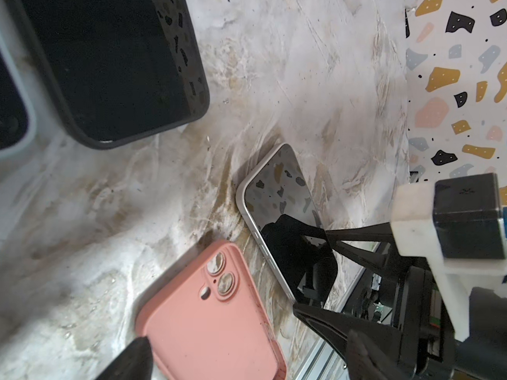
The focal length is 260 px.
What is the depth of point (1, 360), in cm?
9.9
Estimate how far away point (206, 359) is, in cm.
17.3
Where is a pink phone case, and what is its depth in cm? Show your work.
Location: (218, 356)
Endpoints: (167, 376), (265, 314)
Size in pixels = sqrt((265 - 167)^2 + (376 - 314)^2) = 116 px
Real size: about 8.2 cm
Depth = focal length * real size / size in pixels = 260 * 8.2 / 116 = 18.4 cm
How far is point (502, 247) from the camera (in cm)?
12.1
